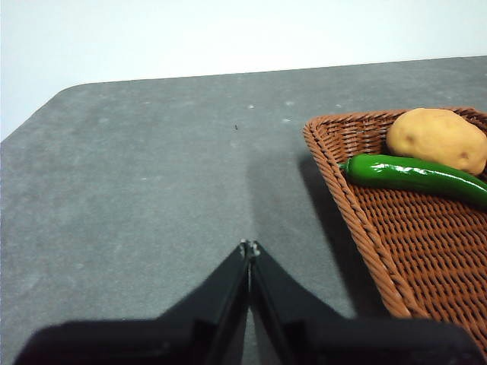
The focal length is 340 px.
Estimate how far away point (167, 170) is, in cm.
41.1
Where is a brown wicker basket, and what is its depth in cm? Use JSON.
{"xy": [421, 242], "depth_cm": 27.3}
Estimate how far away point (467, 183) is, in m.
0.300
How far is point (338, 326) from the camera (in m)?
0.055
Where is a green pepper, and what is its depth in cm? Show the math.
Location: (367, 170)
Opposite edges: (412, 189), (418, 159)
Span in pixels = √((418 − 412)² + (189 − 159)²) = 31 px
Real span ≈ 2.9 cm
Distance from the camera = focal length × real span ÷ span in pixels = 340 × 2.9 ÷ 31 = 31.8 cm
